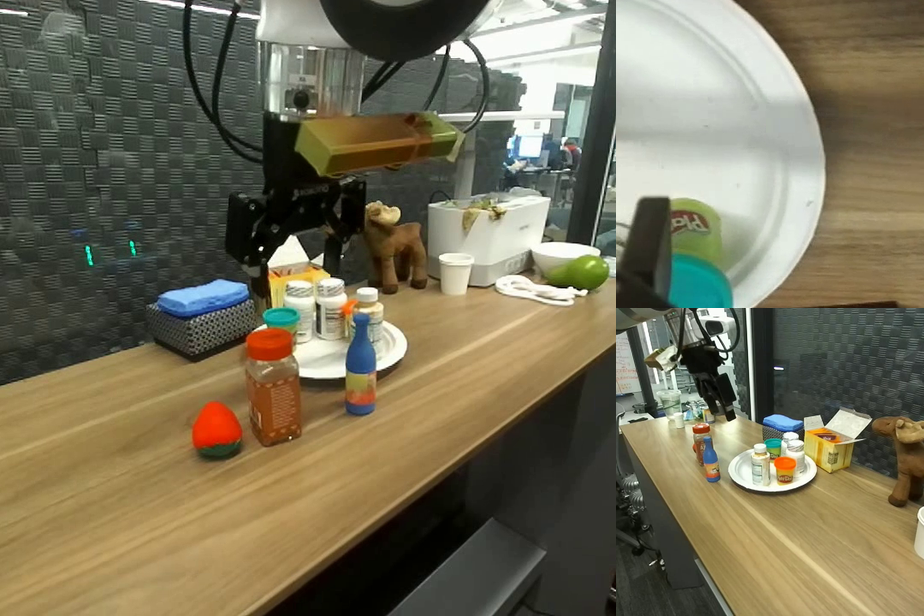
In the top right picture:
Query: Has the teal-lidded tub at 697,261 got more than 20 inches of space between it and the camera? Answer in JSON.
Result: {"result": false}
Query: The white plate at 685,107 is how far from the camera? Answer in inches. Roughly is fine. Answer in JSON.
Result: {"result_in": 12}
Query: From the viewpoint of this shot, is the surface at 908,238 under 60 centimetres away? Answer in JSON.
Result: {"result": true}
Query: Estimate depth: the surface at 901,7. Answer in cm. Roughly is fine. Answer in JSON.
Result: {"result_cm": 27}
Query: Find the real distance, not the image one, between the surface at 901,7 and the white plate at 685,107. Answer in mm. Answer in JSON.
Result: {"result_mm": 103}
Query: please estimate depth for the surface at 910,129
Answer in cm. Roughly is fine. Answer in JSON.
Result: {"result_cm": 31}
